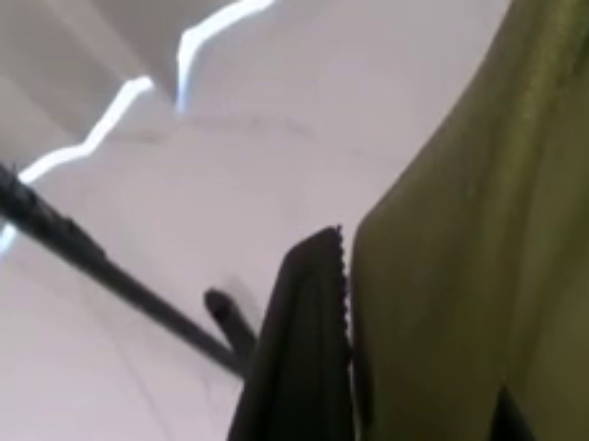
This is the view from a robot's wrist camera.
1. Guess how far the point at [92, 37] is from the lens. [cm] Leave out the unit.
141.9
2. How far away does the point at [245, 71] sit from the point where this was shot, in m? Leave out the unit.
1.480
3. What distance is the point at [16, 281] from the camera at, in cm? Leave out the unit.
144.3
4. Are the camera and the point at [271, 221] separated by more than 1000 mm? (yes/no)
yes
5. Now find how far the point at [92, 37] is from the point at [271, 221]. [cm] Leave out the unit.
43.8
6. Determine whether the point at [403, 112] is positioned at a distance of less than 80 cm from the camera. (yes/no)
no
